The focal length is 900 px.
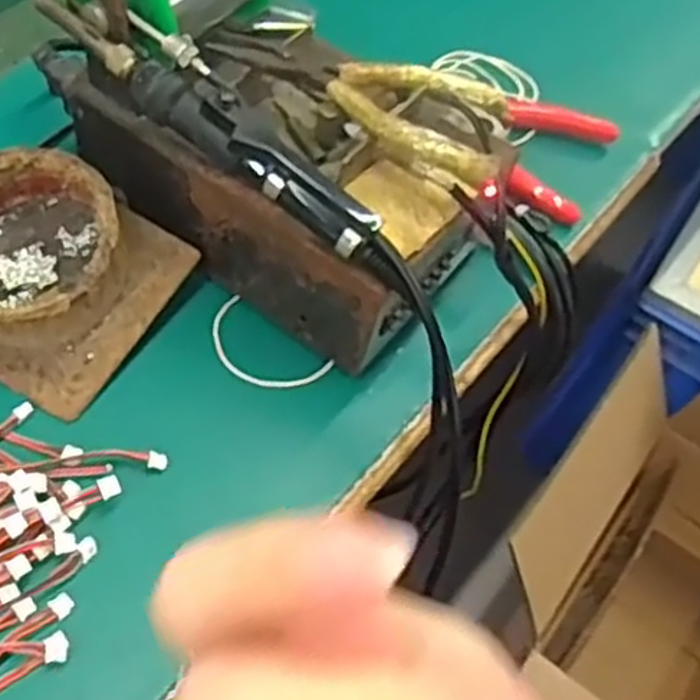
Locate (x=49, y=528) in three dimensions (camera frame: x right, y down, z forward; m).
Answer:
(-0.121, 0.072, 0.351)

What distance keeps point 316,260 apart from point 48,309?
115 millimetres

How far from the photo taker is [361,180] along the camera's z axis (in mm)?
390

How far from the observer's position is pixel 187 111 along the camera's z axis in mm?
360

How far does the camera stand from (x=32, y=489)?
0.35 m

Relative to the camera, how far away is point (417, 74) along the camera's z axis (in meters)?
0.41

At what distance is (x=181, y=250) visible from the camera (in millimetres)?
418

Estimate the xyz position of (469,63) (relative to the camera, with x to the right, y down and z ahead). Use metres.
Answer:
(0.069, -0.173, 0.565)

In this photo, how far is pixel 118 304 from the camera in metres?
0.41

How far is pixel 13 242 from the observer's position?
1.365 ft

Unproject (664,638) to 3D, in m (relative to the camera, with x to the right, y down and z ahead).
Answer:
(0.368, 0.346, 1.156)

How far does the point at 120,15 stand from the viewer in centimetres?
36.3

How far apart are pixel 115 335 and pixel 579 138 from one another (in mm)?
297

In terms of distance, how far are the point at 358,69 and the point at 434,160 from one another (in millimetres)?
59

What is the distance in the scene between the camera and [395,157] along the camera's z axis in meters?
0.39

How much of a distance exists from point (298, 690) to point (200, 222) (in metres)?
0.31
